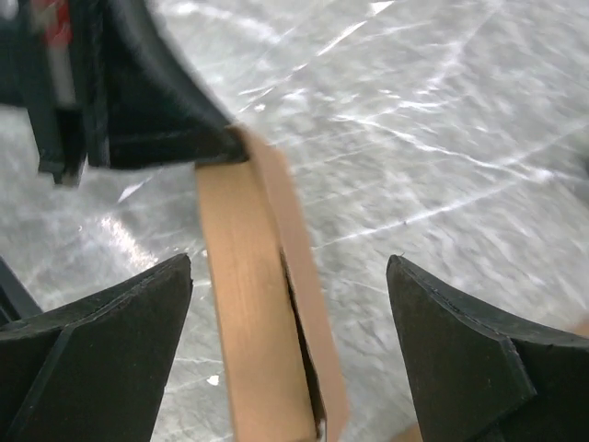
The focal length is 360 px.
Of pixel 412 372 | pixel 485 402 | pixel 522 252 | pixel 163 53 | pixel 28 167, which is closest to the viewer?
pixel 485 402

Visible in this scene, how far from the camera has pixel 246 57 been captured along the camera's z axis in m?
0.342

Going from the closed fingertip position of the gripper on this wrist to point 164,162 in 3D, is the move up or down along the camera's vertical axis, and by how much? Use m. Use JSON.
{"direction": "up", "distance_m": 0.051}

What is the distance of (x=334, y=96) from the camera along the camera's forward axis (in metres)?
0.345

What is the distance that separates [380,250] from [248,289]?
0.519 feet

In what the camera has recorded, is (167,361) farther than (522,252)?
No

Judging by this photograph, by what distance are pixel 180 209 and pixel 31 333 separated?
25.9cm

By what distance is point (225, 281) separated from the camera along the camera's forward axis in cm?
21.1

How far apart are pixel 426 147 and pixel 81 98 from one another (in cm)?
29.2

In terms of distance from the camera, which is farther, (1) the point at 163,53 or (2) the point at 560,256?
(2) the point at 560,256

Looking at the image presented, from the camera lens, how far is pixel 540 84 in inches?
14.40

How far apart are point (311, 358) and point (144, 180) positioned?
0.217 m

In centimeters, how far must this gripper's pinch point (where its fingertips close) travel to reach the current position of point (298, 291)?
7.0

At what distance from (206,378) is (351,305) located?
0.138m

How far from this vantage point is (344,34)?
354mm

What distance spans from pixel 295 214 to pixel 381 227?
0.122m

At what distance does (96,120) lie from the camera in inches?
6.32

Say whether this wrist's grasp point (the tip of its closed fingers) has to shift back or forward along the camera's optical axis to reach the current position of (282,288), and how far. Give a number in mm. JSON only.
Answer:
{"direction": "forward", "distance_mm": 63}

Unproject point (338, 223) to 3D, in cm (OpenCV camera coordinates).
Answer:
(3.3, 0.4, 33.0)

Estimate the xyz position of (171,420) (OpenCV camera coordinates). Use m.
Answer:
(-0.107, 0.167, 0.297)

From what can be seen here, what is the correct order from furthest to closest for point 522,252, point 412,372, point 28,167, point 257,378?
point 522,252, point 28,167, point 257,378, point 412,372

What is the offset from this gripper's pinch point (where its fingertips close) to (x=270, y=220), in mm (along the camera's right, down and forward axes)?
(-14, -18, 74)

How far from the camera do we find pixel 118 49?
0.143m

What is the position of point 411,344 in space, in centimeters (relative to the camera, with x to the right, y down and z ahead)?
(3.7, 4.2, 12.0)

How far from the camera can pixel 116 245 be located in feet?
1.019

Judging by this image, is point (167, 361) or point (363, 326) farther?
point (363, 326)

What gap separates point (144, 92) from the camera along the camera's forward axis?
164 millimetres
